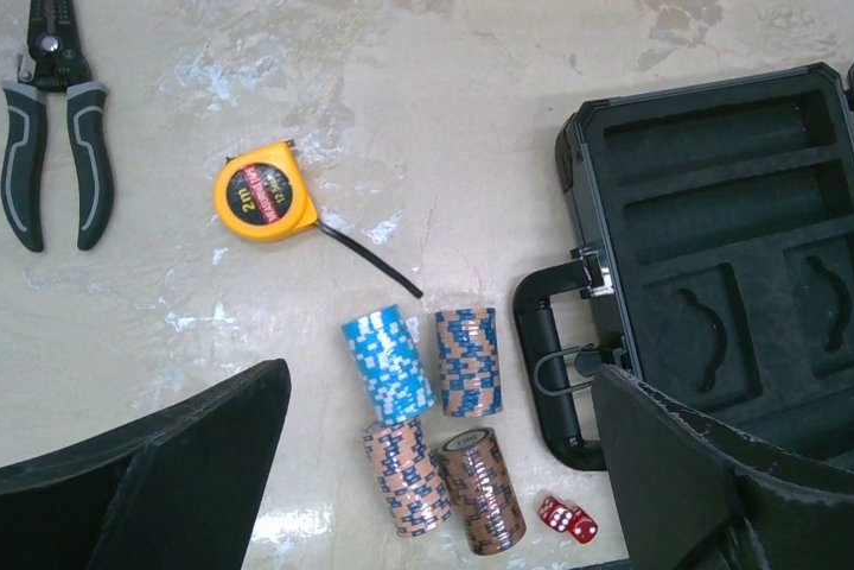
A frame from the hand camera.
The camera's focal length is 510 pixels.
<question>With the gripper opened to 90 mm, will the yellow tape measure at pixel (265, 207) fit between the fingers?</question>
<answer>Yes</answer>
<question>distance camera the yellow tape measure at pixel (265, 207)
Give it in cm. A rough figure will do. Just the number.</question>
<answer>32</answer>
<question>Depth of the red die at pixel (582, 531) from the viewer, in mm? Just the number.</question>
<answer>348</answer>
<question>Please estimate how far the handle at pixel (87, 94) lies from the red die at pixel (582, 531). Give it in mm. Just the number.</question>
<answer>428</answer>
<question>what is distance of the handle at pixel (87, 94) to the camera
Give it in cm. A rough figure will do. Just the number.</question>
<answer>32</answer>
